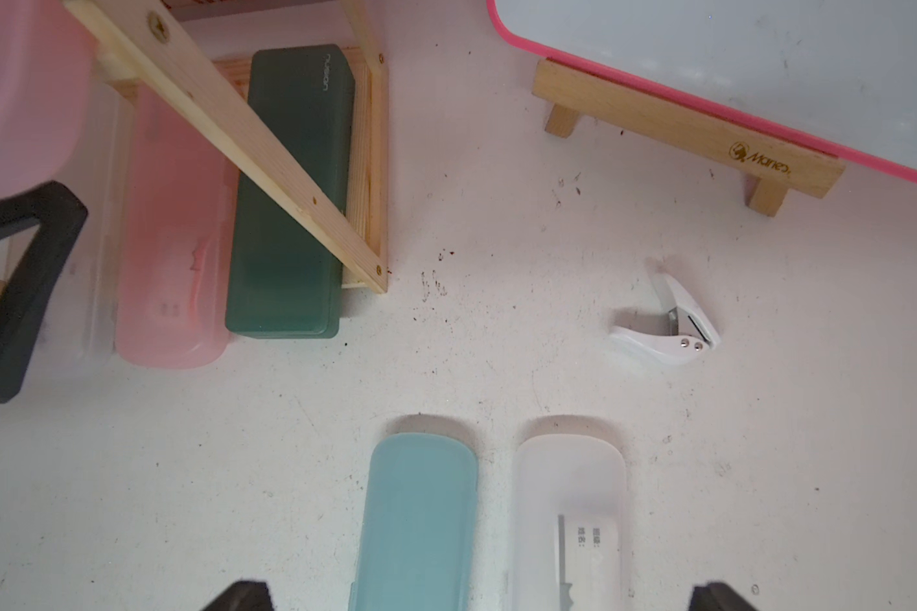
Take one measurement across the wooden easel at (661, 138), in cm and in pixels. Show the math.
Real size: about 19.1 cm
Opposite edges: (535, 95), (825, 194)
Size in pixels = sqrt((825 - 535)^2 + (194 - 95)^2) = 306 px
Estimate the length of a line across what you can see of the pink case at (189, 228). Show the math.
Real size: about 8.2 cm
Opposite edges: (124, 224), (232, 232)
Size in pixels = sqrt((232 - 124)^2 + (232 - 224)^2) = 108 px
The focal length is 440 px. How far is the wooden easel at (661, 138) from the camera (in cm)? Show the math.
Depth = focal length * real size / size in pixels = 440 * 19.1 / 306 = 27.5 cm
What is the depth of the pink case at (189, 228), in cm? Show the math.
Depth = focal length * real size / size in pixels = 440 * 8.2 / 108 = 33.4 cm
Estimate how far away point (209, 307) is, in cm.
30.5
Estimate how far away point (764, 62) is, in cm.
24.9
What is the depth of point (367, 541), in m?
0.289
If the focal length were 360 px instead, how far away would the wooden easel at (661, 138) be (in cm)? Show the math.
Depth = focal length * real size / size in pixels = 360 * 19.1 / 306 = 22.5 cm
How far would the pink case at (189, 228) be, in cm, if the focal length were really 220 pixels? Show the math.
Depth = focal length * real size / size in pixels = 220 * 8.2 / 108 = 16.7 cm
